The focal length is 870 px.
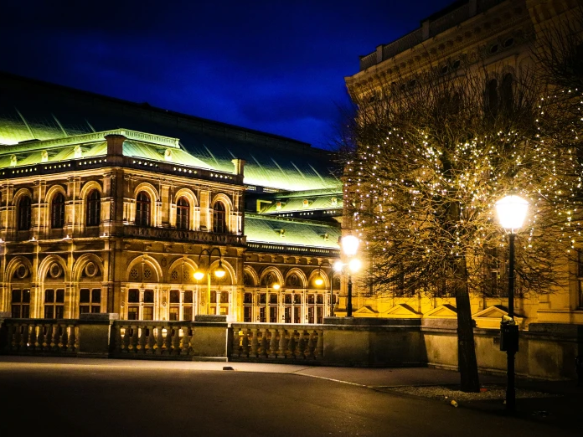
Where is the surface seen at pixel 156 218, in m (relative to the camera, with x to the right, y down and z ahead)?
(-10.13, 0.03, 65.29)

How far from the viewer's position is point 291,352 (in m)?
27.0

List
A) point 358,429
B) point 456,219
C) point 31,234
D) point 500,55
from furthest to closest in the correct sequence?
point 31,234, point 500,55, point 456,219, point 358,429

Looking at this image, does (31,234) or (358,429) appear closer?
(358,429)

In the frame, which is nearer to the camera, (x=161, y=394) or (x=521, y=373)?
(x=161, y=394)

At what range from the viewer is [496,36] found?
36.7 metres

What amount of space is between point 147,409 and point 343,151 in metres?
13.4

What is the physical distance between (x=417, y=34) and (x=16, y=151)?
131ft

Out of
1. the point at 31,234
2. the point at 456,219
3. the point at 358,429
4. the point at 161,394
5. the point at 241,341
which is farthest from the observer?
the point at 31,234

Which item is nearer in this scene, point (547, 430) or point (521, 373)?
point (547, 430)

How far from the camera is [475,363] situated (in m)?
20.4

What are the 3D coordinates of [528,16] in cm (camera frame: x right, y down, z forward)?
(942, -803, 3455)

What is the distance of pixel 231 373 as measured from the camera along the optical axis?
2338cm

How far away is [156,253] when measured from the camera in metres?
65.3

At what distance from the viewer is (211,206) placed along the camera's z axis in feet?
230

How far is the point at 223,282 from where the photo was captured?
70.8m

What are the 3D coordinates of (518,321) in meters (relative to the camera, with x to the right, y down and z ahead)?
(8.97, 4.06, 34.46)

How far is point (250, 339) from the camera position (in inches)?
1103

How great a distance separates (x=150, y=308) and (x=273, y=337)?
38.8 m

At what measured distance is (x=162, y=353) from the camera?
29.0 metres

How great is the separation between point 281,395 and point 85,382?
16.0 feet

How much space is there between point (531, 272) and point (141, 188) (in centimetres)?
4495

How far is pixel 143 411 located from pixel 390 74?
3118 centimetres
